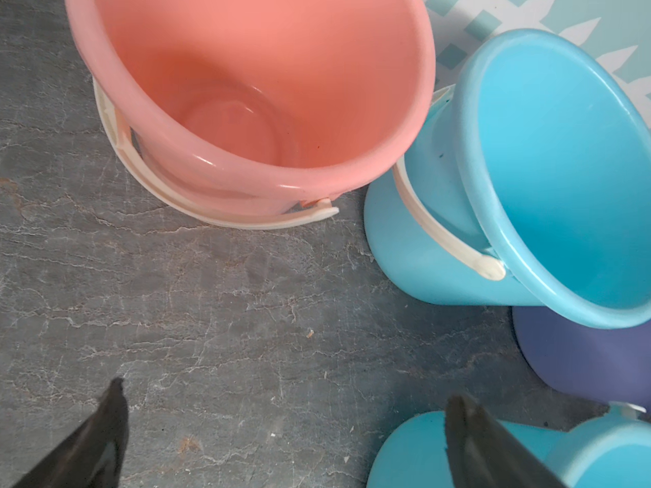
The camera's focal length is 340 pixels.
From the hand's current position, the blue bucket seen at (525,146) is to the right.
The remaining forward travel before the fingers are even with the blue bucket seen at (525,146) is 27.9 centimetres.
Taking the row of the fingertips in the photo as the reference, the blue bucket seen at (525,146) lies above it.
